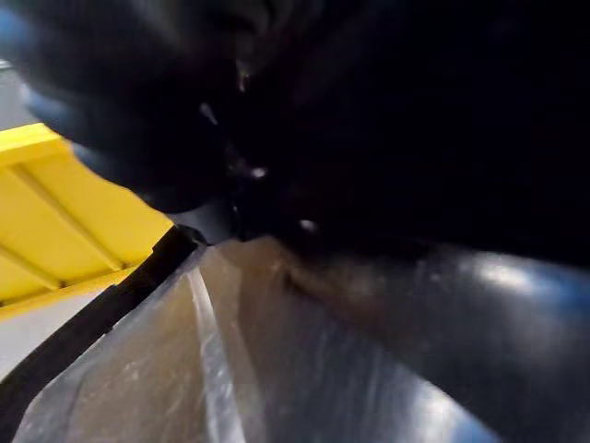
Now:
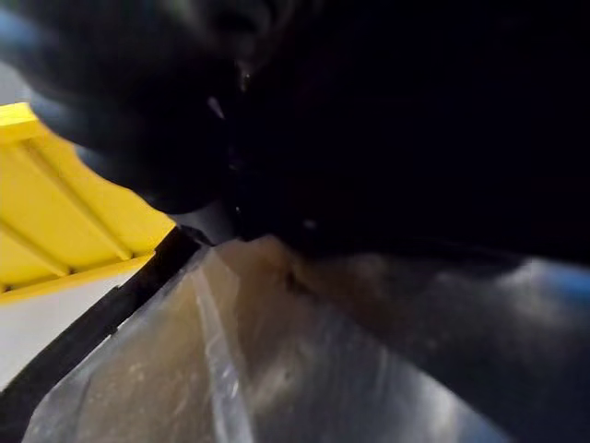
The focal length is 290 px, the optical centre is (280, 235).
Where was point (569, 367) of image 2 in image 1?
on the gripper
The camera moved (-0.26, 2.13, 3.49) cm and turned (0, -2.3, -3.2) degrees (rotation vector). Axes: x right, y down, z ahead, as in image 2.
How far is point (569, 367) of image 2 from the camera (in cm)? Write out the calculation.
In image 1: it moves with the camera, so can't triangulate
Depth: about 6.1 cm
